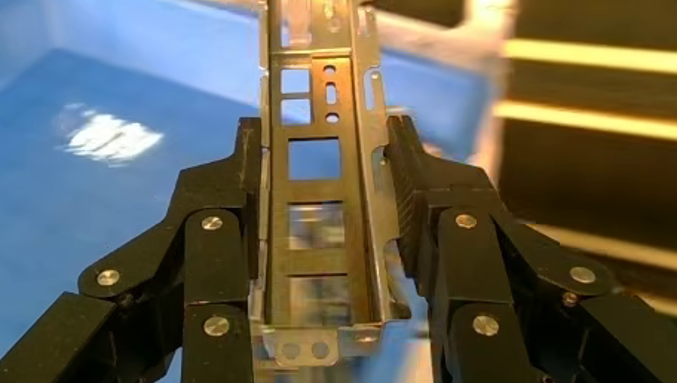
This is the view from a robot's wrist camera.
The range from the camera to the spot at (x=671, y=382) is 0.091 m.
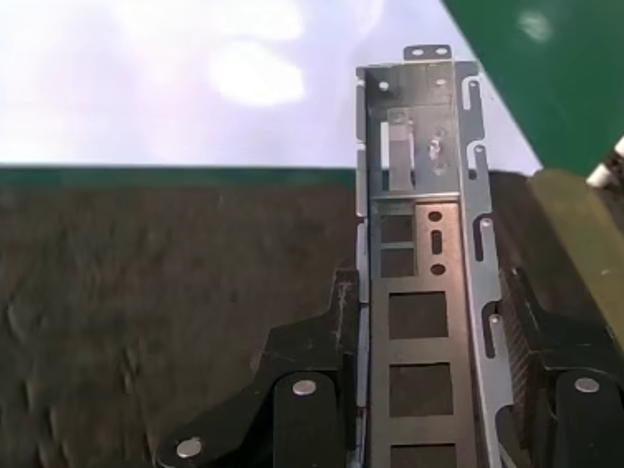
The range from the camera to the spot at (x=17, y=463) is 0.199 m.
